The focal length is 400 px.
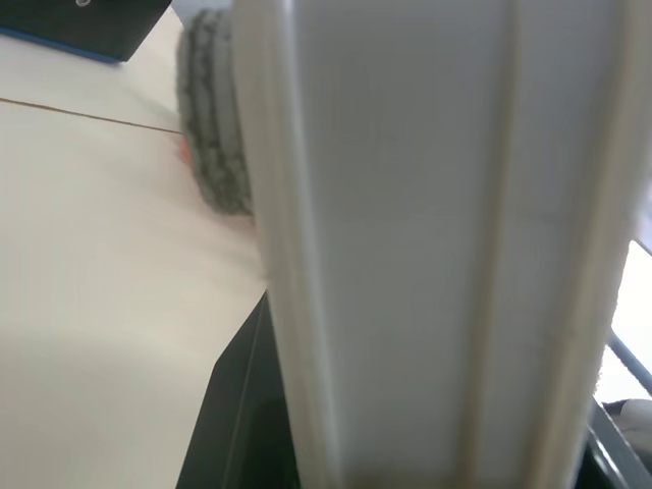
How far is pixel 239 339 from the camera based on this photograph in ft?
0.215

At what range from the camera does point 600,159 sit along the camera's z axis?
4.6 centimetres

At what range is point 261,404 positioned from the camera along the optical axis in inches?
2.25

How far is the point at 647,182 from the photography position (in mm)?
45

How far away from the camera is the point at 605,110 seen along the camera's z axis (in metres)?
0.045

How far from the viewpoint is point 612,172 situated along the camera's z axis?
0.150 feet

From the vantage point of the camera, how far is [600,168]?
4.6 cm
